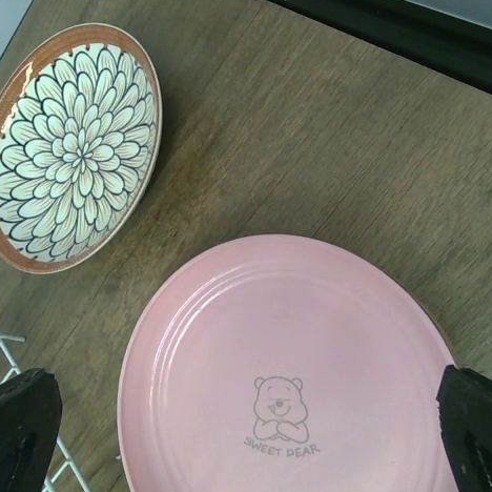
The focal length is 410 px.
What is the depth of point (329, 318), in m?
0.231
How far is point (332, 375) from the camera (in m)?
0.228
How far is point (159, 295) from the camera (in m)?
0.257
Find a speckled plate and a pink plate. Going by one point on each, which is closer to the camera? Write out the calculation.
Speckled plate: pixel (67, 157), depth ≈ 36.1 cm
Pink plate: pixel (282, 367), depth ≈ 24.1 cm
Comparison: 24.1 < 36.1
Closer to the camera: pink plate
